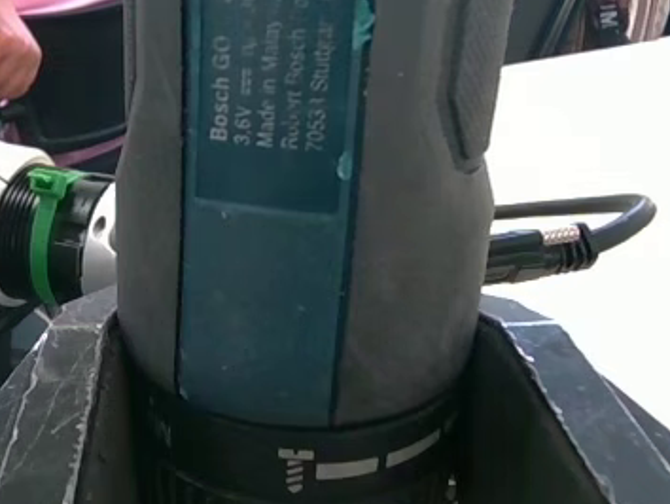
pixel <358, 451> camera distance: 7.3 cm.
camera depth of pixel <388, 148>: 6.3 cm.
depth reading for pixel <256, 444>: 7.2 cm.
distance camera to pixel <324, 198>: 6.3 cm.
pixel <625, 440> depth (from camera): 6.6 cm.
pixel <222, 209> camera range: 6.4 cm.
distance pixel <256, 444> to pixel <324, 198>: 2.5 cm.
